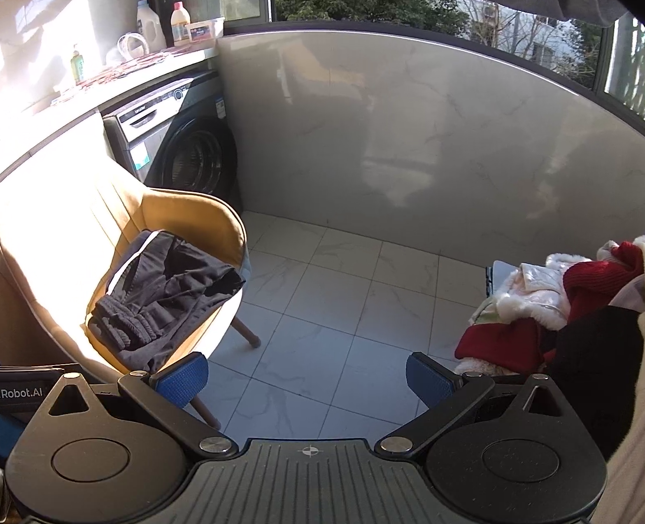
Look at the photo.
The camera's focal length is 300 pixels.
Relative to the camera, the washer at pixel (189,155) is deeper than pixel (80,110) by 0.588 metres.
The grey wall at pixel (424,138) sits 1.163 metres from the camera.
In terms of distance to the camera, between pixel (100,189) and the desk at pixel (115,68) the larger belongs to the desk at pixel (115,68).
